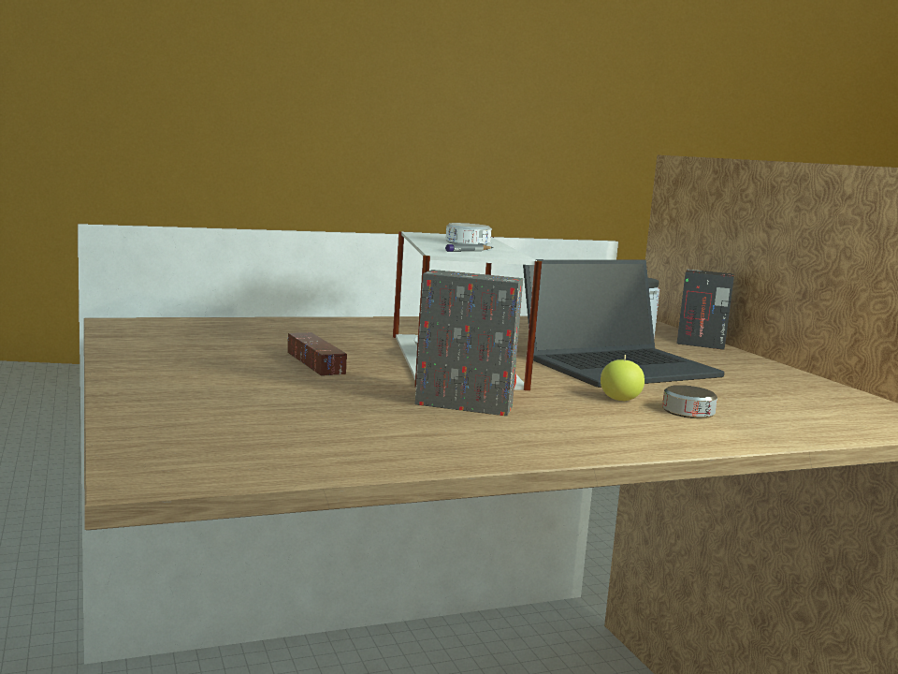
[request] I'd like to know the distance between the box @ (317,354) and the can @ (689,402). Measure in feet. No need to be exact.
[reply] 2 feet
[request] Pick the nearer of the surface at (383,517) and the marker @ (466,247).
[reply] the marker @ (466,247)
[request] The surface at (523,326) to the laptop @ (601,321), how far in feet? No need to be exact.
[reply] 1 foot
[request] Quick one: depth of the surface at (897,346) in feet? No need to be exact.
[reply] 5 feet
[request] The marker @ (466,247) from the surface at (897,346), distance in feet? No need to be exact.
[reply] 3 feet
